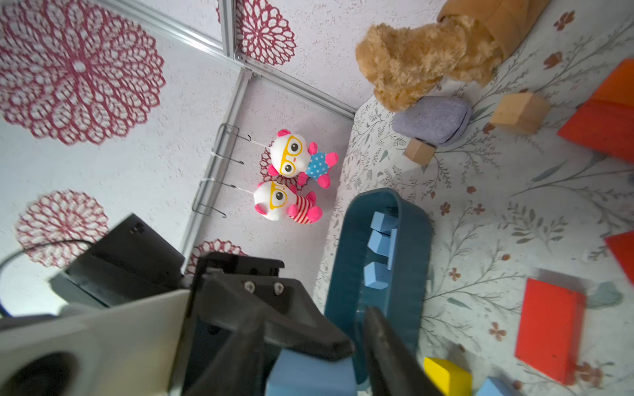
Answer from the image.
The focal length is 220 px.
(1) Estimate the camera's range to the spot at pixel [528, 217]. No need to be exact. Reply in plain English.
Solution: The spot at pixel [528, 217] has a depth from the camera of 0.21 m.
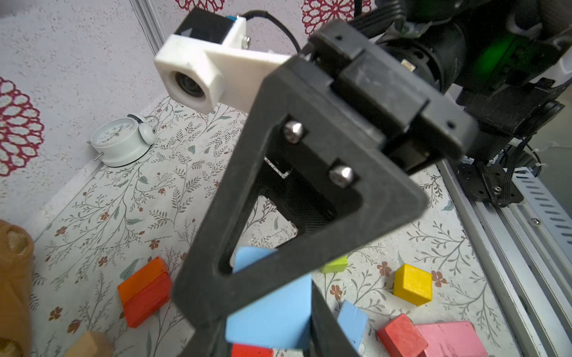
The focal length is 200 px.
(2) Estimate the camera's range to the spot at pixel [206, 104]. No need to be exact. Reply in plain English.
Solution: The spot at pixel [206, 104] has a depth from the camera of 0.11 m.
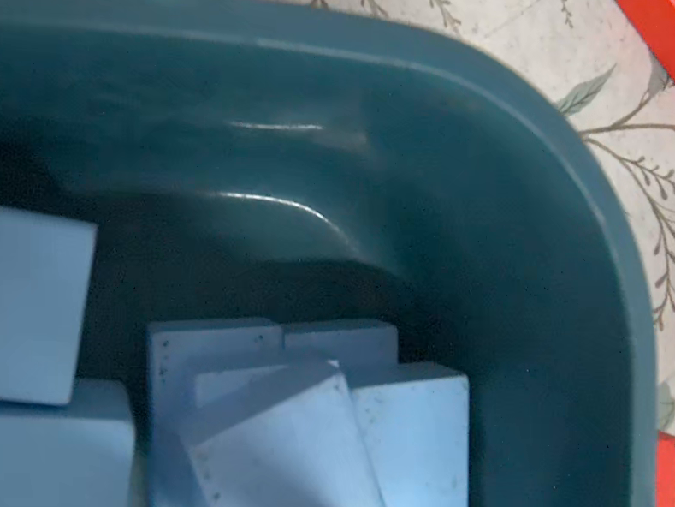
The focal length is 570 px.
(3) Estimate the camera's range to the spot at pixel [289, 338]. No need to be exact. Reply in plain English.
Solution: The spot at pixel [289, 338] has a depth from the camera of 0.12 m.
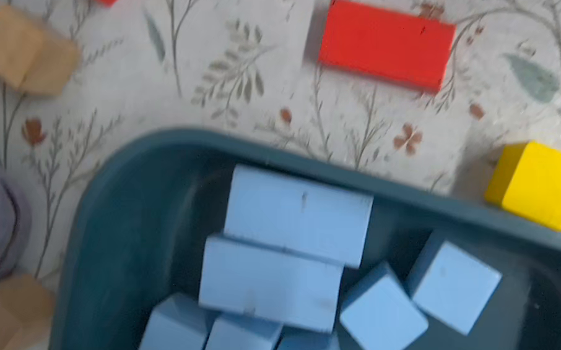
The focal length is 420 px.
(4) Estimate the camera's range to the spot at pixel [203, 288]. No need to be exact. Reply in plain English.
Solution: The spot at pixel [203, 288] has a depth from the camera of 0.19 m.
